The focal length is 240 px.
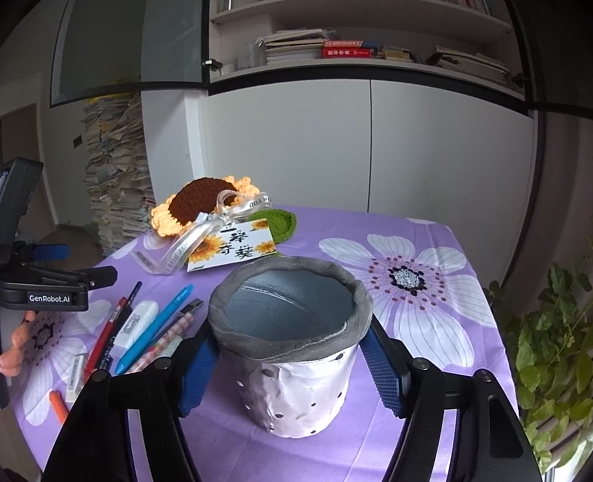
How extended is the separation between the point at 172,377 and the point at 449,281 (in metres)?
0.303

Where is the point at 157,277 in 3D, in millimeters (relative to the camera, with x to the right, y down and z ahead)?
(-188, 48, 281)

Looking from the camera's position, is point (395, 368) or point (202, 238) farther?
point (202, 238)

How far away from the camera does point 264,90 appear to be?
23.04 inches

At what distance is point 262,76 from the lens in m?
0.587

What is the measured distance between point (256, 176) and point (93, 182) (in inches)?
46.78

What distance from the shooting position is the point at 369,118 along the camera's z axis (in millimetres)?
547

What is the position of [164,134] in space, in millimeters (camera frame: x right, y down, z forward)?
(-442, -368, 665)

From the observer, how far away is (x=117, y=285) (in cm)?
26.3

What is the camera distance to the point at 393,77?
19.09 inches

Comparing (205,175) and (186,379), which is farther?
(205,175)

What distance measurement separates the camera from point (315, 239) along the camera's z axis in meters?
0.364

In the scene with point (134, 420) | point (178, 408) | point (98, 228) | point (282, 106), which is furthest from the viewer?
point (98, 228)

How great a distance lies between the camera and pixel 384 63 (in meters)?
0.474

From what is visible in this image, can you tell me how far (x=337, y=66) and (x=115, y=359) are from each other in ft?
2.454

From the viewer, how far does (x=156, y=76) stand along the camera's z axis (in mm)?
446

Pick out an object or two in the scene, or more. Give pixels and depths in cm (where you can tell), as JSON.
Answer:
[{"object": "leafy plant", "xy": [557, 357]}, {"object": "white pen pot", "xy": [294, 337]}, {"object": "purple flowered tablecloth", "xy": [429, 241], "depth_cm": 34.8}]

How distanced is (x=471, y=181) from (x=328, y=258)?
53.1cm
